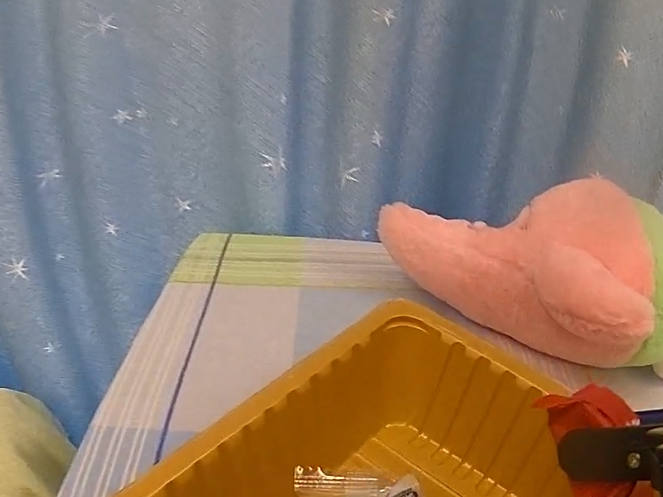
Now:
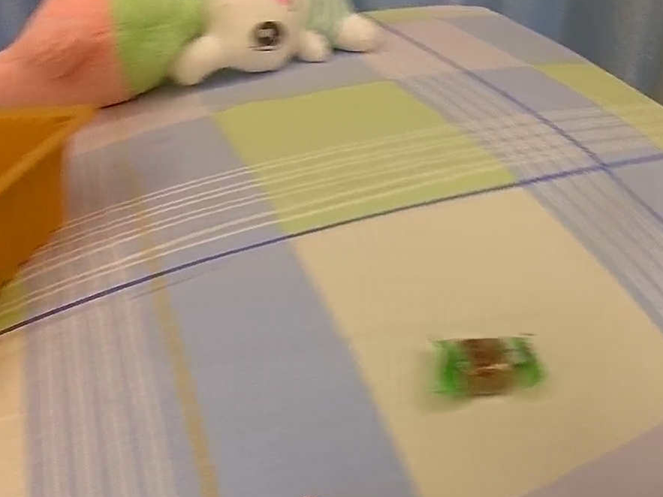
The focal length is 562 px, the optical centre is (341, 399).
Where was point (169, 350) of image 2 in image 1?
out of view
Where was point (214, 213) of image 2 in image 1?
out of view
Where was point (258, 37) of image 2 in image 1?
out of view
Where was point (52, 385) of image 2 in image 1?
out of view
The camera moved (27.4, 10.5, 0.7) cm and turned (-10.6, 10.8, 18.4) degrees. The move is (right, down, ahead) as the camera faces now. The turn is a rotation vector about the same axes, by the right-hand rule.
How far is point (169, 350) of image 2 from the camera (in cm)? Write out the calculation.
Same point in image 1: out of view, so can't triangulate
Depth by eye ≈ 24.1 cm
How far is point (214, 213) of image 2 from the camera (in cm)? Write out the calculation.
Same point in image 1: out of view, so can't triangulate
Depth by eye ≈ 29.8 cm
